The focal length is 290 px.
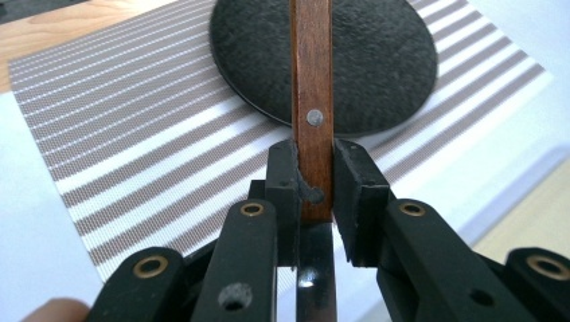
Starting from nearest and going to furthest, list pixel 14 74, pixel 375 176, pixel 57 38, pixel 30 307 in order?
pixel 375 176 → pixel 30 307 → pixel 14 74 → pixel 57 38

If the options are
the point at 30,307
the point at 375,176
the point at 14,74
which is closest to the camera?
the point at 375,176

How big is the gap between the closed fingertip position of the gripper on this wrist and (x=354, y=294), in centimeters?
13.1

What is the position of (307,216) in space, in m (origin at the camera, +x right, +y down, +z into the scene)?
(0.007, 0.018, 0.095)

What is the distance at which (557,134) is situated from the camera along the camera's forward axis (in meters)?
0.284

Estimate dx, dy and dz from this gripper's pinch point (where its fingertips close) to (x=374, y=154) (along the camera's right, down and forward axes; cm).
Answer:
(6.5, -0.7, 13.5)

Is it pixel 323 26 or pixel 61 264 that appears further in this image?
pixel 61 264

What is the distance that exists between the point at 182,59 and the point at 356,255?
0.243 metres

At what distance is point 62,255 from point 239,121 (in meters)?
0.152

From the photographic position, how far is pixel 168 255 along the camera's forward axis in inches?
2.41

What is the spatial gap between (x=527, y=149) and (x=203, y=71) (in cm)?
30.8

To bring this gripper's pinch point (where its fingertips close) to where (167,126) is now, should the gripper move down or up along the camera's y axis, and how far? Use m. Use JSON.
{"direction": "up", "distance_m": 0.029}

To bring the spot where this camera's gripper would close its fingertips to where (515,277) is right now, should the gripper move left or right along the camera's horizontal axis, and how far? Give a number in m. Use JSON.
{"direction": "right", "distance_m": 0.035}

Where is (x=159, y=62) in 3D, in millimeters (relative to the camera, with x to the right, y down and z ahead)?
(-111, -87, 256)

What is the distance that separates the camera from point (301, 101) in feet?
0.302

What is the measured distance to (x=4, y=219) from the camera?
0.625 ft

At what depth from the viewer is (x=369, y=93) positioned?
0.844 feet

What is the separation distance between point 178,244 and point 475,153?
0.261 meters

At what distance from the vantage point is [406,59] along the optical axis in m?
0.274

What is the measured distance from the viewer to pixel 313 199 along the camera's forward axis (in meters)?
0.095

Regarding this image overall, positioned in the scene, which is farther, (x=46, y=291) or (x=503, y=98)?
(x=503, y=98)

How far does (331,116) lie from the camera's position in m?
0.094

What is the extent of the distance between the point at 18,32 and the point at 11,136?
132mm

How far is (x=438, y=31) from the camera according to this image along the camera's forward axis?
12.70 inches

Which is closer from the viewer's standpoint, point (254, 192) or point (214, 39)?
point (254, 192)

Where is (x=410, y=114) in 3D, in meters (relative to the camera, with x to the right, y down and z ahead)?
(0.104, -0.039, 0.242)

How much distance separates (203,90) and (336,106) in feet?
0.375
